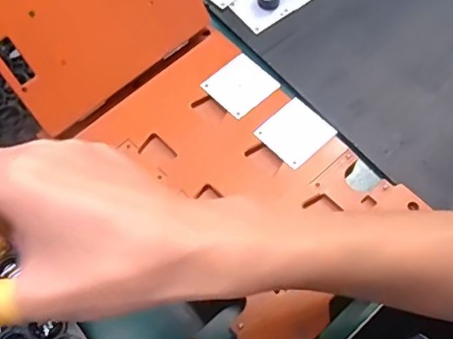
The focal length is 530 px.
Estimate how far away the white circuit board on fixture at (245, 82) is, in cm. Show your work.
Edge pixels: (218, 103), (262, 69)
Real size ~ 4.5 cm
Apparent size = sqrt((262 - 218)**2 + (103 - 69)**2) = 56 px
Depth = focal length * real size / apparent size = 530 * 4.5 / 56 = 42.6 cm
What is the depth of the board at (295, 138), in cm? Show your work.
Edge pixels: (276, 155), (317, 114)
Real size ~ 4.4 cm
Apparent size = sqrt((317 - 276)**2 + (155 - 114)**2) = 58 px
Depth = focal length * real size / apparent size = 530 * 4.4 / 58 = 40.2 cm
